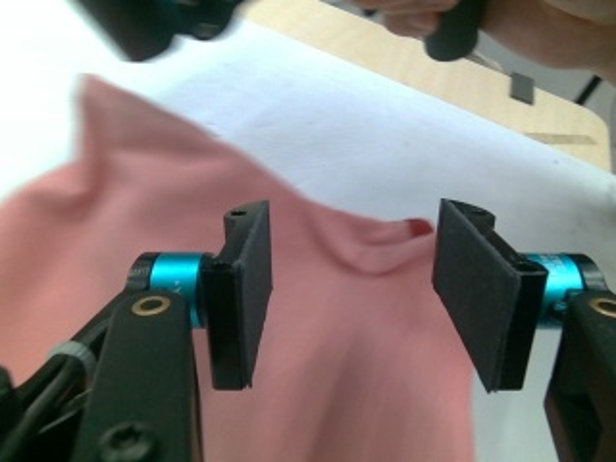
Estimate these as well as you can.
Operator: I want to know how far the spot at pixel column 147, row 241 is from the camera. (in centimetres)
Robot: 18.3
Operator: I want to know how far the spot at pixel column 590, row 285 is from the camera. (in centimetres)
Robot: 7.9
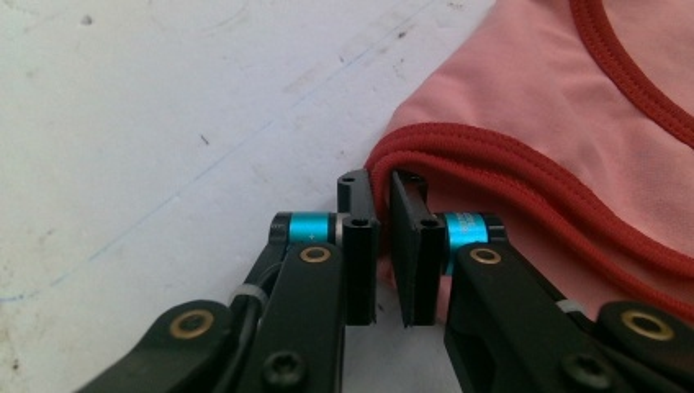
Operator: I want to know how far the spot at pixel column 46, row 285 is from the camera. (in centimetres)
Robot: 10.8
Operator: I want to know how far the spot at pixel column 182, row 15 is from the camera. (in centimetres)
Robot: 16.8
